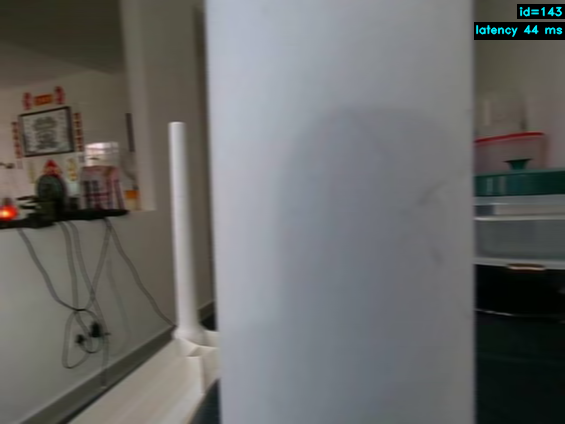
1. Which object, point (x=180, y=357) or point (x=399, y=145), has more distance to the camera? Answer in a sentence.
It would be point (x=180, y=357).
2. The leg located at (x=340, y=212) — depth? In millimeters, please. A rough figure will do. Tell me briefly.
Depth: 81 mm.
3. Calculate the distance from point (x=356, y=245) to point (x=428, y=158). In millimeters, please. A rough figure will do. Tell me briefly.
Around 26 mm, point to point.
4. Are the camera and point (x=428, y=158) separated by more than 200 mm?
nope
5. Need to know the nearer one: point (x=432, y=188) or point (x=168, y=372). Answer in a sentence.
Point (x=432, y=188) is closer to the camera.
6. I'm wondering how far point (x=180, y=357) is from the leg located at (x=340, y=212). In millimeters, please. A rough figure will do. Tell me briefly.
Looks like 419 mm.
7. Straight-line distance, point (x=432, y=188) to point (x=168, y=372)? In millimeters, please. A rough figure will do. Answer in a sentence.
It comes to 417 mm.
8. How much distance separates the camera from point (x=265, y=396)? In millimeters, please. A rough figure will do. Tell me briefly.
88 mm, roughly.
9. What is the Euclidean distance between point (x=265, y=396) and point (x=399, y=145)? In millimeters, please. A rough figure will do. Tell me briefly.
Roughly 69 mm.
